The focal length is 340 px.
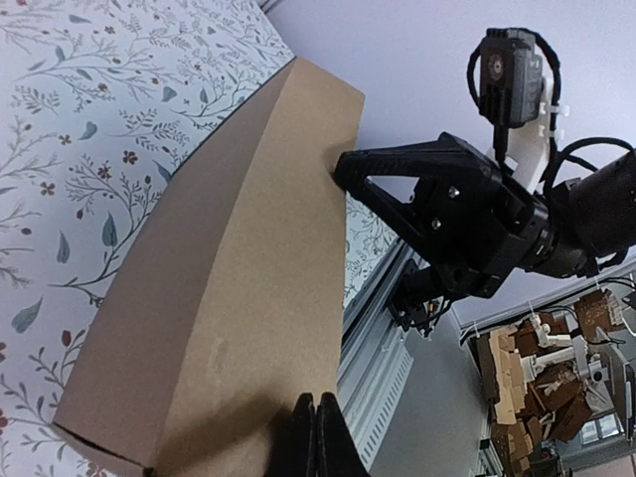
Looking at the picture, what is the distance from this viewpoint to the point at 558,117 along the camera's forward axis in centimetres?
14.5

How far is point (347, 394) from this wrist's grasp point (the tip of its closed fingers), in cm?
33.0

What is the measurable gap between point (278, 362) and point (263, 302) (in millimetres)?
20

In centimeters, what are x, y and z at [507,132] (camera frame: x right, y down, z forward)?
(10.9, -5.7, 16.6)

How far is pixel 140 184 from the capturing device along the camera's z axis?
291mm

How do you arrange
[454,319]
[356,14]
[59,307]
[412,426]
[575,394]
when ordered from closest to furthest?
[59,307]
[412,426]
[356,14]
[454,319]
[575,394]

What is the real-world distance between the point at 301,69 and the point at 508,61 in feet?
0.44

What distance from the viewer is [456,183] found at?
0.17m

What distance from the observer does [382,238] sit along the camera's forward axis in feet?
2.15

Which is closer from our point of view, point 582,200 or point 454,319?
point 582,200

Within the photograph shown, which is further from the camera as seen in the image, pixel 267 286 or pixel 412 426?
pixel 412 426

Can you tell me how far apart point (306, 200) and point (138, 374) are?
0.10 meters

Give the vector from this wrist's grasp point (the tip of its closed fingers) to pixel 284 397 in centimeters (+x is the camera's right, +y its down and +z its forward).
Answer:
(-0.9, -0.3, 0.1)

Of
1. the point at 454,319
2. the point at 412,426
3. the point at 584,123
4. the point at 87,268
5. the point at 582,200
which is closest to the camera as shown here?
the point at 582,200

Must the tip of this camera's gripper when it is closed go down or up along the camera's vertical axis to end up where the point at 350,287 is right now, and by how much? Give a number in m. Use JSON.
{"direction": "down", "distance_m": 0.028}

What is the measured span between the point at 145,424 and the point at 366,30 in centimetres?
84.4

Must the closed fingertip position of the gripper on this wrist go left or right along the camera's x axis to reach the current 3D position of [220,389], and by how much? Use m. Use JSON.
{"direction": "left", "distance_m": 0.025}

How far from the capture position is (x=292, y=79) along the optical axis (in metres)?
0.20

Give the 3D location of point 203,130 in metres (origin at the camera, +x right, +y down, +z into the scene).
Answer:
(-0.137, -0.126, 0.389)

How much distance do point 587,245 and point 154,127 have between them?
40.6 centimetres

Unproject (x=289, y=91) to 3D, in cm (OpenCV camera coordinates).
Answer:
(-1.5, -8.2, 18.5)

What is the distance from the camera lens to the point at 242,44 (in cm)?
56.6

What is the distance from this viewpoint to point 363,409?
0.39 m

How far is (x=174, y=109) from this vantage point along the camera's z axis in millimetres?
363

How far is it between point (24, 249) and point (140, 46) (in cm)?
30.7

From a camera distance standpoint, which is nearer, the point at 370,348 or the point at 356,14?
the point at 370,348

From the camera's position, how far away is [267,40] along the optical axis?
0.66m
